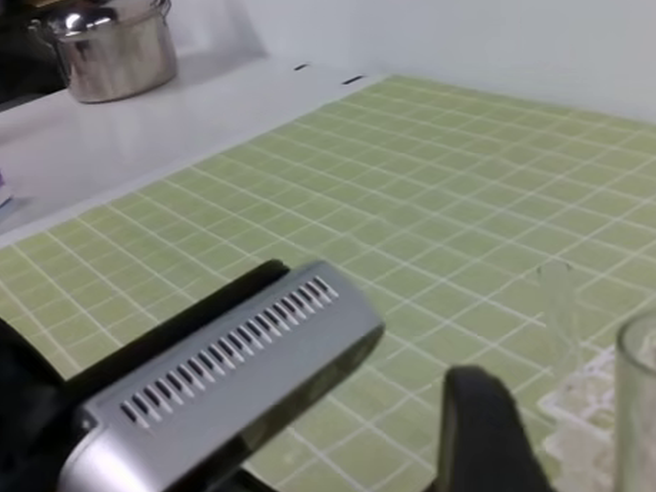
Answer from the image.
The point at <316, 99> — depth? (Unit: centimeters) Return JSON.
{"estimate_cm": 120.4}
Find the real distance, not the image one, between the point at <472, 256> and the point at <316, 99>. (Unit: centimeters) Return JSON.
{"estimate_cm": 52.7}
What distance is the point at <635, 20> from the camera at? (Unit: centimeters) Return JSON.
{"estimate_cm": 88.9}
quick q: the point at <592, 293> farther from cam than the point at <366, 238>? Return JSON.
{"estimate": false}
